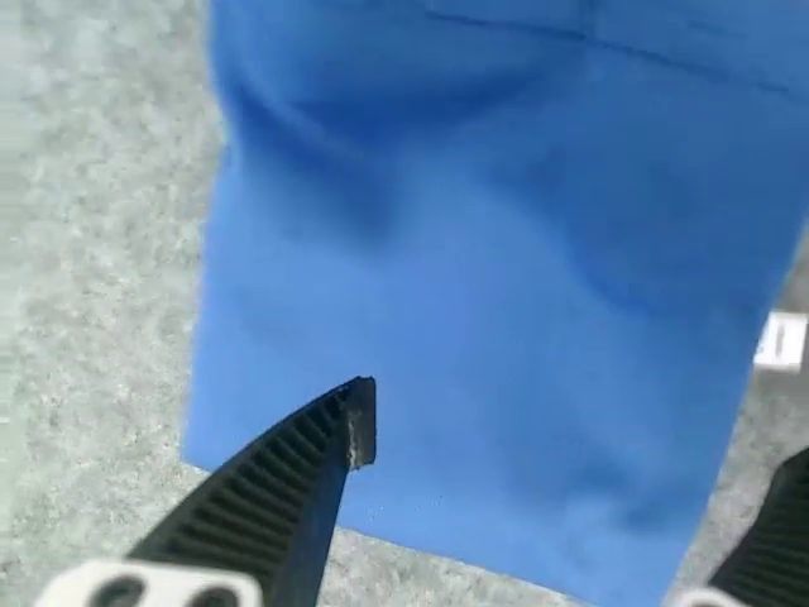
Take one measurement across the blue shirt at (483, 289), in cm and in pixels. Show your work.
Actual size ≈ 16.5 cm
Opposite edges: (203, 272), (770, 307)
Size in the image = √((770 − 203)² + (307 − 272)²) = 568 px
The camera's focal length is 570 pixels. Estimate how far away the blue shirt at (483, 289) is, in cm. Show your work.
Distance from the camera = focal length × actual size / size in the image = 570 × 16.5 / 568 = 16.6 cm
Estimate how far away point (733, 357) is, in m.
0.163
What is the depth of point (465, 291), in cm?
16.8
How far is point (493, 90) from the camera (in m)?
0.149
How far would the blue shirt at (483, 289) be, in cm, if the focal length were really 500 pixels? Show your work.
Distance from the camera = focal length × actual size / size in the image = 500 × 16.5 / 568 = 14.5 cm
